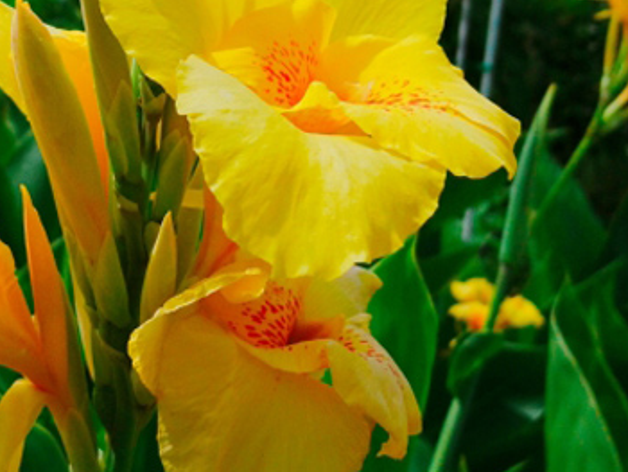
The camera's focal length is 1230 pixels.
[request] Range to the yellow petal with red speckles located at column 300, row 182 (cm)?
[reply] 29.7 centimeters
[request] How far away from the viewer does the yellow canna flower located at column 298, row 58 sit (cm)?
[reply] 34.0 centimeters
